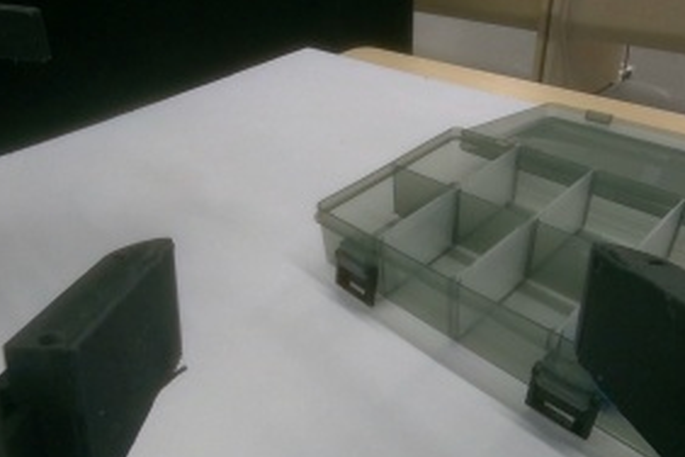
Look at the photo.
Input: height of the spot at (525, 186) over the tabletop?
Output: 0.6 inches.
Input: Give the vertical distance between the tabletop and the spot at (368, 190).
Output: 1.3 inches.
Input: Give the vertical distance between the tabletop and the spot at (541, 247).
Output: 1.1 inches.
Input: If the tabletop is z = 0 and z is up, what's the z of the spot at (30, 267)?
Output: 0.0 inches.
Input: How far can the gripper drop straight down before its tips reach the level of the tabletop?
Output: 5.0 inches.
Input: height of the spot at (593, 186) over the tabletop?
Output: 1.3 inches.
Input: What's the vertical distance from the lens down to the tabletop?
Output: 7.8 inches.
